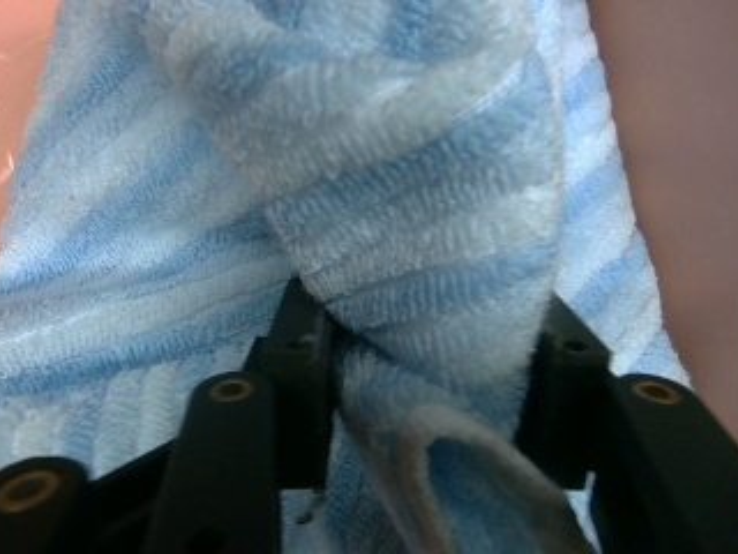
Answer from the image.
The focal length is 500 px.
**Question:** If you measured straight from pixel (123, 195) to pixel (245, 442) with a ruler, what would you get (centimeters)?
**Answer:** Approximately 5.8 centimeters

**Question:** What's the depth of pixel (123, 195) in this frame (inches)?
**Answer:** Approximately 3.7 inches

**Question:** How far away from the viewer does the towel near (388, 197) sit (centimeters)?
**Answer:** Approximately 7.8 centimeters

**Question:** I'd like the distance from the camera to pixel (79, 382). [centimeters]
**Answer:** Approximately 9.3 centimeters

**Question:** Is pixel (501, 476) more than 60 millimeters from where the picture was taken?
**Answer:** Yes

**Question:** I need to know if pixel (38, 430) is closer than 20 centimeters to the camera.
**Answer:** Yes

